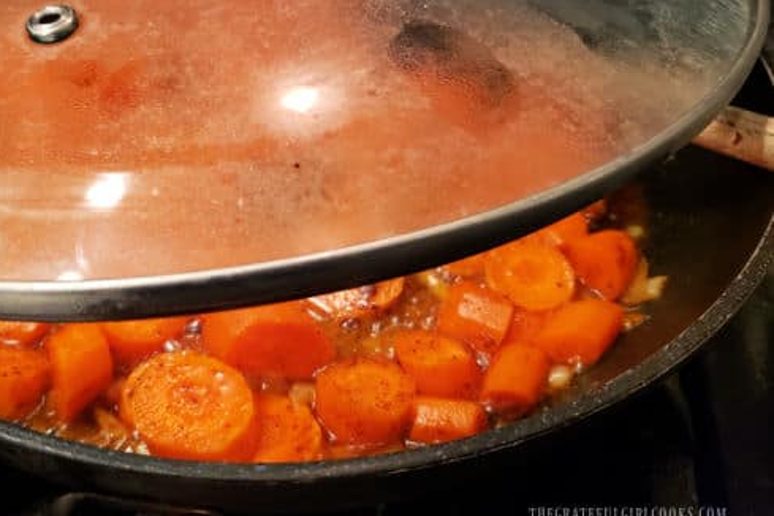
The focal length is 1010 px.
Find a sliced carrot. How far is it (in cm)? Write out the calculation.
Location: (190, 407)
Endpoints: (125, 383), (258, 434)
Size in the image = √((258 − 125)² + (434 − 383)²) = 142 px
Real size ≈ 3.0 cm
Depth = focal length × real size ÷ size in the image = 1010 × 3.0 ÷ 142 = 21.3 cm
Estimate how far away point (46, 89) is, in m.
0.184
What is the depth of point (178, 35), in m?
0.191
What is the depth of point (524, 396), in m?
0.222
